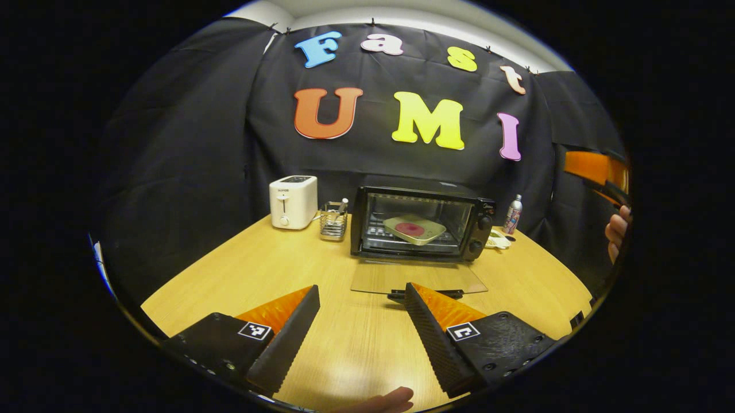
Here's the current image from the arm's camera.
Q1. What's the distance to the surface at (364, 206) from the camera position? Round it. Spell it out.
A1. Thirty-eight centimetres.

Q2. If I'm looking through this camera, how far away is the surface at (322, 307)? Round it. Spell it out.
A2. Twenty-six centimetres.

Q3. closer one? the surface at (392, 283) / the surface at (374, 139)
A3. The surface at (392, 283).

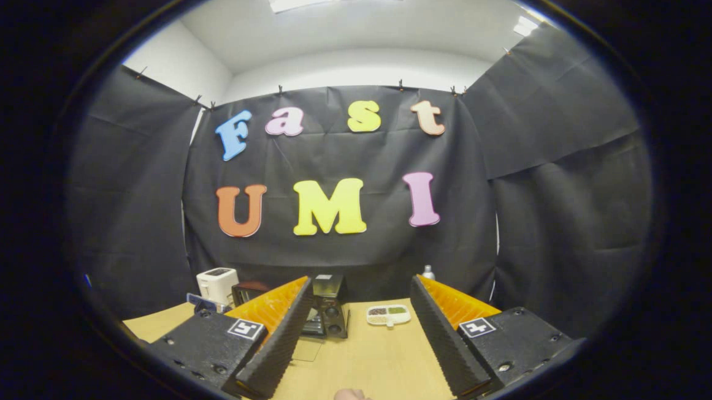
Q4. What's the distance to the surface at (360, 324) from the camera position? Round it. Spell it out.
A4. Fifty-six centimetres.

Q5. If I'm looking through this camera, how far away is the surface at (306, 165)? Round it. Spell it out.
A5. Ninety-nine centimetres.

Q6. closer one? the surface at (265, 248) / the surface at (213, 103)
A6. The surface at (265, 248).

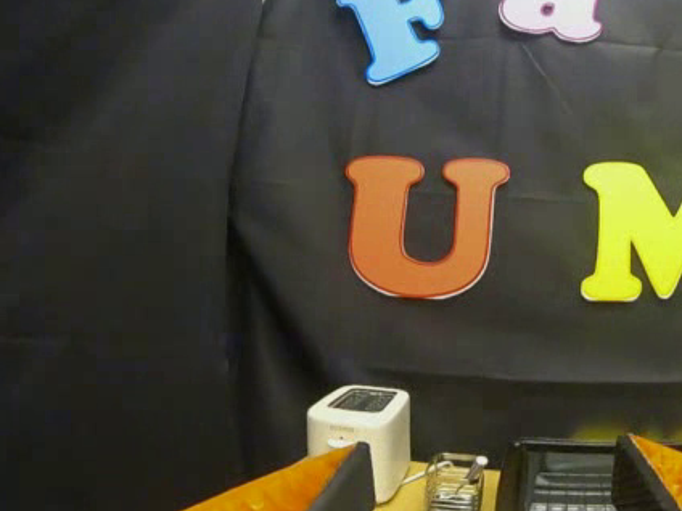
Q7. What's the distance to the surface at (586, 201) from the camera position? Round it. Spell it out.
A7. Eighty-three centimetres.

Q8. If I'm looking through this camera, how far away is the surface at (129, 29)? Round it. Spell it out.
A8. Seventy-nine centimetres.

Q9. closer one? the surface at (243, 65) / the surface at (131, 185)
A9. The surface at (131, 185).

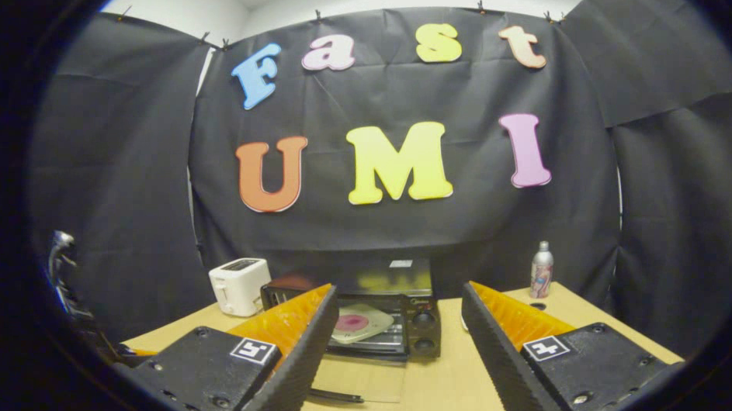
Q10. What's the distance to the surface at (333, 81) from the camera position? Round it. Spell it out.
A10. Eighty-seven centimetres.

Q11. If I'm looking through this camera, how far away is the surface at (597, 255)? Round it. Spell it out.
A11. Sixty-four centimetres.

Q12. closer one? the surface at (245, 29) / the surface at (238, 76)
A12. The surface at (238, 76).

